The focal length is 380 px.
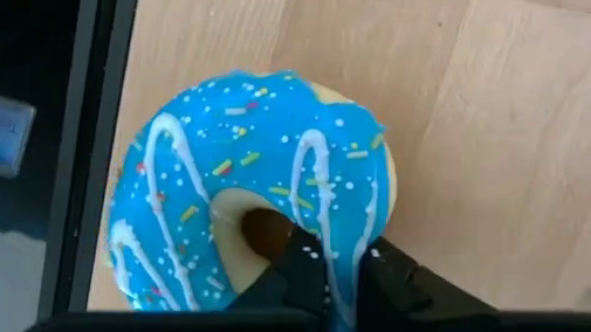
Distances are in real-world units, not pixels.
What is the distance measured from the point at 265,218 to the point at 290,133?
0.032m

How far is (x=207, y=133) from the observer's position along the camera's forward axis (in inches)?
3.76

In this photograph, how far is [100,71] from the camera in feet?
0.384

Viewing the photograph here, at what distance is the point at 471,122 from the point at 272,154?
55mm

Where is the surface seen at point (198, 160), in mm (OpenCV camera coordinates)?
(-25, -1, 97)

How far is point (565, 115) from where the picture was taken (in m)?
0.098

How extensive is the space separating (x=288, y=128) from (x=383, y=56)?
1.37 inches

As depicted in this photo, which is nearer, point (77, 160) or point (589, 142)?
point (589, 142)

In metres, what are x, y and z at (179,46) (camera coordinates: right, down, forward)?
(-0.034, -0.035, 0.111)

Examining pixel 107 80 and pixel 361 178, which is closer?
pixel 361 178

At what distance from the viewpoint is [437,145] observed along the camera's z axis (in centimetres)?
10.5

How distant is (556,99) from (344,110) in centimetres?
5.7

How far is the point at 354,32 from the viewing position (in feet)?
0.336

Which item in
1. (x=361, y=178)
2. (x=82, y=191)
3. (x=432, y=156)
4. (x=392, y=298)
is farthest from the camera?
(x=82, y=191)

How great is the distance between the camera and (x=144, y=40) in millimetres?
113

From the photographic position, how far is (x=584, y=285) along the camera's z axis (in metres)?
0.106

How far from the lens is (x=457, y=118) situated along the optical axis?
10.2 cm

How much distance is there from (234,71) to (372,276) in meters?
0.062

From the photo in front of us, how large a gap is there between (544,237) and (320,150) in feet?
0.228

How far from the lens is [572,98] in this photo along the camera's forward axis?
0.097 m

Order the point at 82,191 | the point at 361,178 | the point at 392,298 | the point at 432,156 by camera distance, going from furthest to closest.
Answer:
the point at 82,191 > the point at 432,156 > the point at 361,178 > the point at 392,298

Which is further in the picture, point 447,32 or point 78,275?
point 78,275

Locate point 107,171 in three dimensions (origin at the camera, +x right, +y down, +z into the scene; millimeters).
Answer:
(-61, 2, 122)
